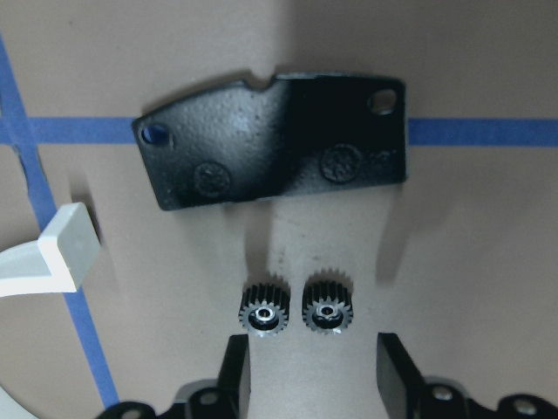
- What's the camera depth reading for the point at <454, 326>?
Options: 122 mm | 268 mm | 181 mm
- 181 mm
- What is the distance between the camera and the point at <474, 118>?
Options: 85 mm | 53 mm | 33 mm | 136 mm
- 136 mm
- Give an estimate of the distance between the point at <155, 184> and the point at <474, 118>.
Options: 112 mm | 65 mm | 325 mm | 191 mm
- 112 mm
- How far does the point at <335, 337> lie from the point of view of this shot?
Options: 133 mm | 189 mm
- 189 mm
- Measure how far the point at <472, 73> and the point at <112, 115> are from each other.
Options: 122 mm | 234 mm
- 122 mm
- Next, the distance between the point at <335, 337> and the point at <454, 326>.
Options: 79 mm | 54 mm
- 54 mm
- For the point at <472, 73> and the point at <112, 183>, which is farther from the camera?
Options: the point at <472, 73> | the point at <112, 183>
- the point at <112, 183>
